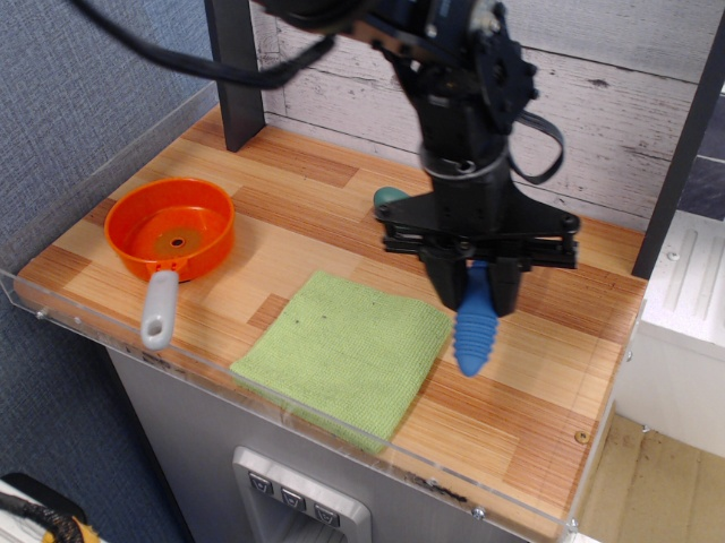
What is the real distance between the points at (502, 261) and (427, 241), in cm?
4.1
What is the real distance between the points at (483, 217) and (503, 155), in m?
0.04
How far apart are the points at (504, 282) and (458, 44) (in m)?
0.15
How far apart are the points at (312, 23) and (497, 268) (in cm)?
18.3
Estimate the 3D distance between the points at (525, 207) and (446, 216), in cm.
4.0
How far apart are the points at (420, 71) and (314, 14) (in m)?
0.11
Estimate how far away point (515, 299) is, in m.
0.36
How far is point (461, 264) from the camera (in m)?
0.39
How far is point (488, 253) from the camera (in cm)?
35.6
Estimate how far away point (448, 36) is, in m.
0.24
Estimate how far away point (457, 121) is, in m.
0.29
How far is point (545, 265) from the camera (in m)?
0.35
